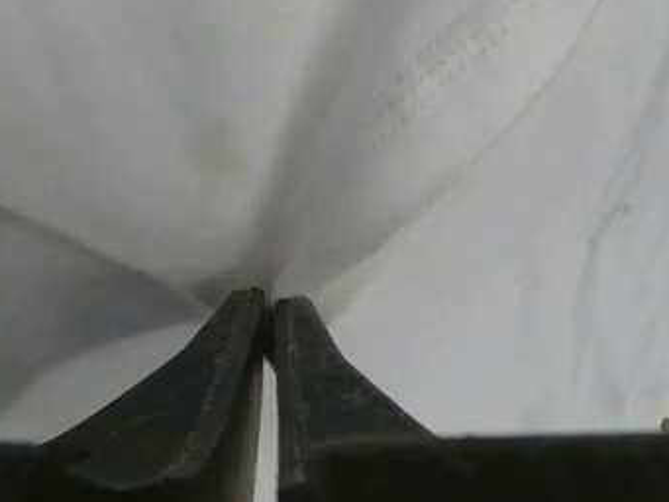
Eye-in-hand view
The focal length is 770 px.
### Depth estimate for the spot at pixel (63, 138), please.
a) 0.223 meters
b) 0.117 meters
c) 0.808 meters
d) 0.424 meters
b

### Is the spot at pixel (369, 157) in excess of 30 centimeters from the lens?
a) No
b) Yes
a

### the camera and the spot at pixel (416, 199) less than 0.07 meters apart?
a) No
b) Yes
a

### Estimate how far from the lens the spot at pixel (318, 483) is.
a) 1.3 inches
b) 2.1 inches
a

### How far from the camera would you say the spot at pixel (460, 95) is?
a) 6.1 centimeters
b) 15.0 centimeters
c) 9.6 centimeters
b

